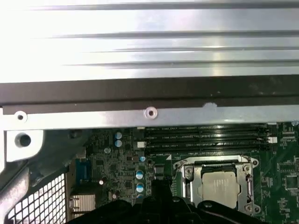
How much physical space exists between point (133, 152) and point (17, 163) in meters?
0.149

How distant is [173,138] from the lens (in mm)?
221

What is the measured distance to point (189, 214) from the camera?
0.093m

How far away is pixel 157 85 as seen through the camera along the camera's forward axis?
0.232ft

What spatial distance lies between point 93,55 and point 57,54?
1.82 inches

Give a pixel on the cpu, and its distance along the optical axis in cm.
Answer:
(219,187), 21.4 cm

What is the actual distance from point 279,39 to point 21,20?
343 mm

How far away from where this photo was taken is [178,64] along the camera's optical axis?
24.6 centimetres

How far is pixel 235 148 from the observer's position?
0.221 metres

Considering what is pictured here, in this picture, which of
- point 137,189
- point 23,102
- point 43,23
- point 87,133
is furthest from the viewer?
point 43,23

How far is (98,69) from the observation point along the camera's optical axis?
0.239 meters

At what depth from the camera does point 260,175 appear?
0.732ft

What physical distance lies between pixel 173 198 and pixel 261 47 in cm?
23.9

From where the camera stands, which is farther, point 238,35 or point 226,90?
point 238,35

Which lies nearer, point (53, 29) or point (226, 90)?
point (226, 90)

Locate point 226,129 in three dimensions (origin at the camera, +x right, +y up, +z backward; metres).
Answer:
(0.093, -0.017, -0.221)

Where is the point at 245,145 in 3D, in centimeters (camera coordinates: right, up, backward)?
(11.6, -3.7, -22.1)

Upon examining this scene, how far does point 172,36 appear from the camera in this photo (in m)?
0.241
